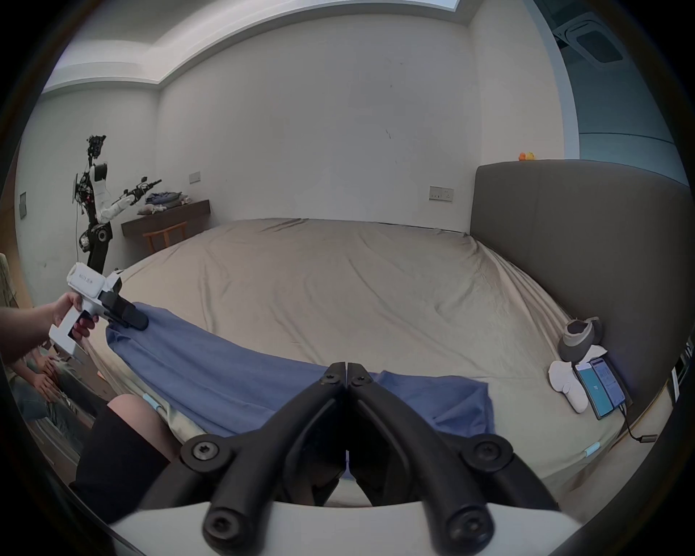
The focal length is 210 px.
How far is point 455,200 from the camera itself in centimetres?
127.1

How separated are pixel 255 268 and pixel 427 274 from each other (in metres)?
0.603

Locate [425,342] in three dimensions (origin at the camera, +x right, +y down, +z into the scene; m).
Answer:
(0.156, 0.128, 0.378)

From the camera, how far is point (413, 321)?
44.0cm

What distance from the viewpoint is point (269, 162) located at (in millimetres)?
1354

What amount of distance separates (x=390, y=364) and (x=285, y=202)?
147.7 centimetres

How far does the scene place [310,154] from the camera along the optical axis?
1.294 m

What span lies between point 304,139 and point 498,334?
5.147 feet

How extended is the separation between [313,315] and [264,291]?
18.8 centimetres

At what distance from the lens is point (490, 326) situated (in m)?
0.408

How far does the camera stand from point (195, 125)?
4.028 feet

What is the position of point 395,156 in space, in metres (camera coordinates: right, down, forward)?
(0.329, -0.833, 1.219)

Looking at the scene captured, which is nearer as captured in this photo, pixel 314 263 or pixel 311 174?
pixel 314 263

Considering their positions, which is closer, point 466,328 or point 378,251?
point 466,328

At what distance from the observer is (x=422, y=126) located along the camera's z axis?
1.088 meters

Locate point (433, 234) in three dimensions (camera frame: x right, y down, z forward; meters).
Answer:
(0.535, -0.278, 1.196)

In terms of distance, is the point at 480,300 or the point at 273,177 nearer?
the point at 480,300

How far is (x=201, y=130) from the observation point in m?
1.249

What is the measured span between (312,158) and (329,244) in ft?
2.648

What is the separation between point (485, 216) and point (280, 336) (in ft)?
4.169

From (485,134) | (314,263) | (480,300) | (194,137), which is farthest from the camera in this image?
(194,137)

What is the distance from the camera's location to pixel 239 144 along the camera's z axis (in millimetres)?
1303

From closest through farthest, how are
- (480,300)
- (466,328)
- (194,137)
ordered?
(466,328) → (480,300) → (194,137)
